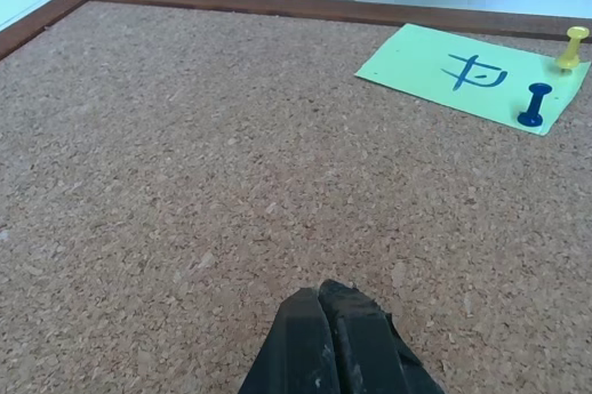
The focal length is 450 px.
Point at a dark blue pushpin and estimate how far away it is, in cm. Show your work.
Location: (536, 104)
Edges: (528, 126), (540, 82)
Size in the image = sqrt((540 - 528)**2 + (126 - 82)**2) = 46 px
Physical size ~ 1.4 cm
Depth = focal length * physical size / size in the image = 450 * 1.4 / 46 = 13.7 cm
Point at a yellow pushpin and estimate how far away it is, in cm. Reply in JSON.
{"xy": [573, 47], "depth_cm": 15.9}
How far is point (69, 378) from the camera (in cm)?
9.8
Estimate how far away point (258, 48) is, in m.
0.194
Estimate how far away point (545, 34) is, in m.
0.188
